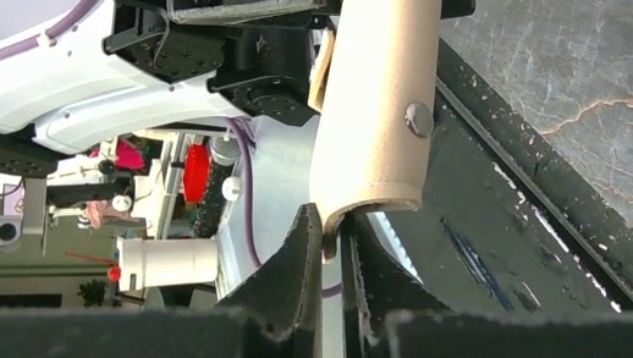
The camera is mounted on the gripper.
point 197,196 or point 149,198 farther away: point 149,198
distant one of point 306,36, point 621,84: point 306,36
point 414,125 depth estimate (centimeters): 12.0
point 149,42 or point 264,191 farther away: point 264,191
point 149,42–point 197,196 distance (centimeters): 70.4
